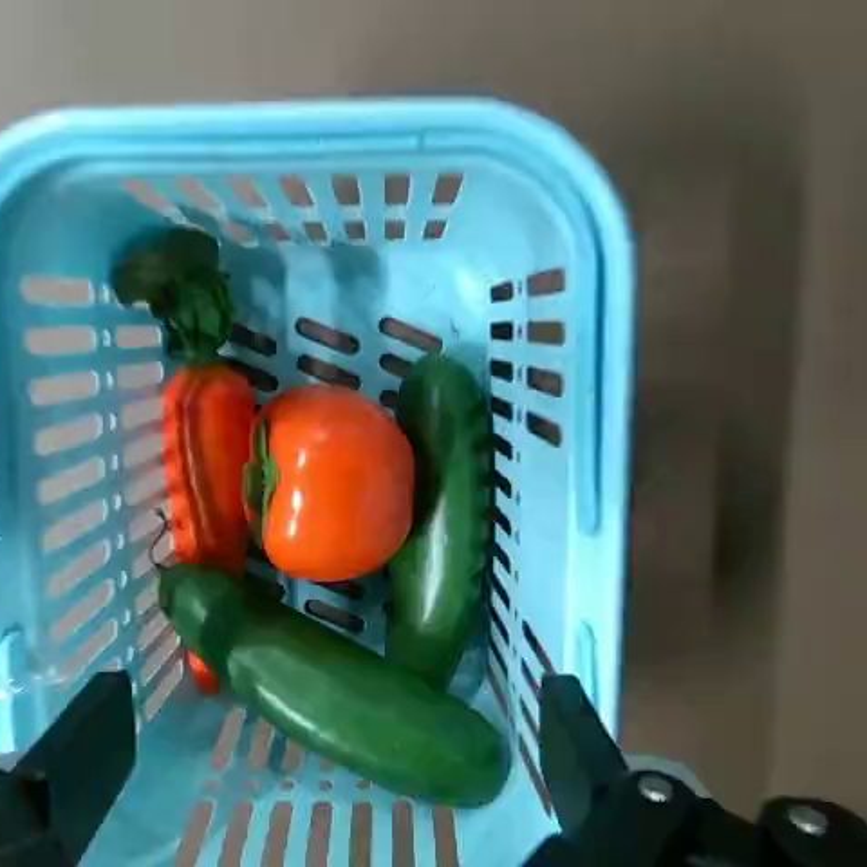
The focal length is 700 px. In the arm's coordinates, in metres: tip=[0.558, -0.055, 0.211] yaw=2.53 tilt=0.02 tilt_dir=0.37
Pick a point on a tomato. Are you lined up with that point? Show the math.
Tomato: pixel (331, 484)
Spot straight below the gripper: (362, 533)
Error right in the picture ~ -0.012 m
Error up in the picture ~ 0.020 m
Picture right, in the arm's axes = (cos(yaw), sin(yaw)) = (cos(2.53), sin(2.53)) = (-0.819, 0.574)
Picture up, in the arm's axes = (-sin(yaw), cos(yaw)) = (-0.574, -0.819)
Move = error right * picture right + error up * picture up = -0.012 * (-0.819, 0.574) + 0.020 * (-0.574, -0.819) = (-0.002, -0.023) m
New position = tip + move = (0.558, -0.055) + (-0.002, -0.023) = (0.556, -0.078) m
Length of the move = sqrt((-0.002)**2 + (-0.023)**2) = 0.023 m
Lined up (within 0.02 m)? 0.023 >= 0.02, so no
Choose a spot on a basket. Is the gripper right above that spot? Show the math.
Basket: pixel (595, 363)
Spot straight below the gripper: (362, 533)
Error right in the picture ~ 0.069 m
Error up in the picture ~ 0.068 m
Picture right, in the arm's axes = (cos(yaw), sin(yaw)) = (cos(2.53), sin(2.53)) = (-0.819, 0.574)
Picture up, in the arm's axes = (-sin(yaw), cos(yaw)) = (-0.574, -0.819)
Move = error right * picture right + error up * picture up = 0.069 * (-0.819, 0.574) + 0.068 * (-0.574, -0.819) = (-0.096, -0.016) m
New position = tip + move = (0.558, -0.055) + (-0.096, -0.016) = (0.462, -0.071) m
Length of the move = sqrt((-0.096)**2 + (-0.016)**2) = 0.097 m
Lined up (within 0.02 m)? 0.097 >= 0.02, so no
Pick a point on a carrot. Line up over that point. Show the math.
Carrot: pixel (206, 470)
Spot straight below the gripper: (362, 533)
Error right in the picture ~ -0.071 m
Error up in the picture ~ 0.018 m
Picture right, in the arm's axes = (cos(yaw), sin(yaw)) = (cos(2.53), sin(2.53)) = (-0.819, 0.574)
Picture up, in the arm's axes = (-sin(yaw), cos(yaw)) = (-0.574, -0.819)
Move = error right * picture right + error up * picture up = -0.071 * (-0.819, 0.574) + 0.018 * (-0.574, -0.819) = (0.048, -0.055) m
New position = tip + move = (0.558, -0.055) + (0.048, -0.055) = (0.606, -0.110) m
Length of the move = sqrt(0.048**2 + (-0.055)**2) = 0.073 m
Lined up before moving (within 0.02 m)? 0.073 >= 0.02, so no
